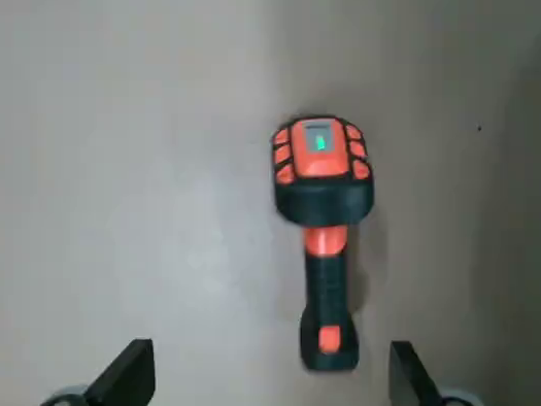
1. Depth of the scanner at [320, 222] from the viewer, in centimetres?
The scanner at [320, 222] lies at roughly 26.2cm from the camera.
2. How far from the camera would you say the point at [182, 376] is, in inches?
Looking through the camera, the point at [182, 376] is about 15.6in away.
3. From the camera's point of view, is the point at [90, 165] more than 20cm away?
yes
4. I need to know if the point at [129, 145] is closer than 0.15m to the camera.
no
